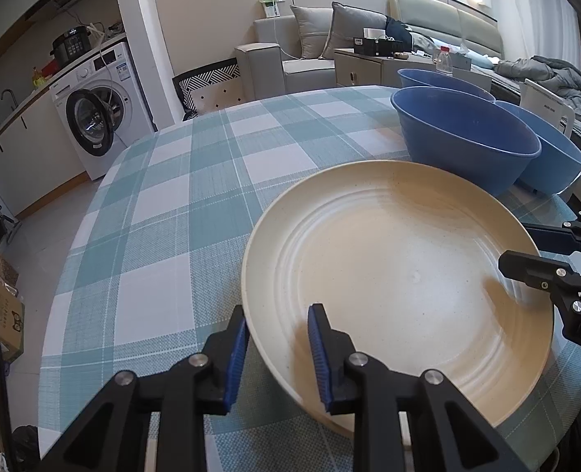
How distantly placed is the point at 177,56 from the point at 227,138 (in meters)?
1.85

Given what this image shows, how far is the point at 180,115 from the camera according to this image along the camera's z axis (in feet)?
5.32

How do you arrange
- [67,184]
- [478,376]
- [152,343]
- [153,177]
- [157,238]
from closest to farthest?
1. [478,376]
2. [152,343]
3. [157,238]
4. [153,177]
5. [67,184]

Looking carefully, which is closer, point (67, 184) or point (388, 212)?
point (388, 212)

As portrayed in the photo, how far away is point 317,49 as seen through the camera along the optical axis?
1.45m

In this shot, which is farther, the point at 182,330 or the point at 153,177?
the point at 153,177

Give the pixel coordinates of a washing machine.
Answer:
(97,112)

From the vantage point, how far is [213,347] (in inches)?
3.18

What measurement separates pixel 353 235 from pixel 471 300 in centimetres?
9.4

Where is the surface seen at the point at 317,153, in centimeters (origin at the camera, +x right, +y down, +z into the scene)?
(3.4, -10.3, 30.2)

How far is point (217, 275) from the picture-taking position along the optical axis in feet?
0.62

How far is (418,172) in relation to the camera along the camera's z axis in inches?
7.27

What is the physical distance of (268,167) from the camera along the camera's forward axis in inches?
11.44

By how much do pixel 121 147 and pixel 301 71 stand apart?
48.45 inches

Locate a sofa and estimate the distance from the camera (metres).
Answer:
(308,76), 1.201 metres

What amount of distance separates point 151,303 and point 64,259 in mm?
1284

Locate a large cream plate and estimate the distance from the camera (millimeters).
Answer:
[397,277], 148 millimeters

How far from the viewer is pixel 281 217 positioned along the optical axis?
0.17 meters

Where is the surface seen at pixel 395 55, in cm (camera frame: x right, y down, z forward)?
(40.4, -68.6, 71.1)

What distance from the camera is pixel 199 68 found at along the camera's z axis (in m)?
1.58
